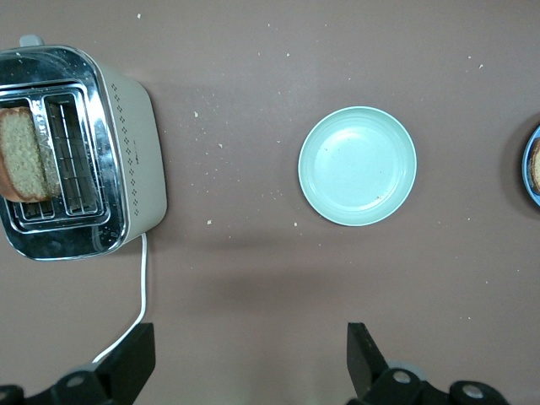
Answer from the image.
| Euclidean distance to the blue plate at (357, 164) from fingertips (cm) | 44.4 |
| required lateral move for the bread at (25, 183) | left |
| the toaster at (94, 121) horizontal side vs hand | left |
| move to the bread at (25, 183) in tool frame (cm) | left: 26.2 / up: 7.0 / forward: 19.8 |
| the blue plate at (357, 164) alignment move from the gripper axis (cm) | right: 15.4 / up: 9.9 |
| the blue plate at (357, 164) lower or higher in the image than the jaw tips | higher |
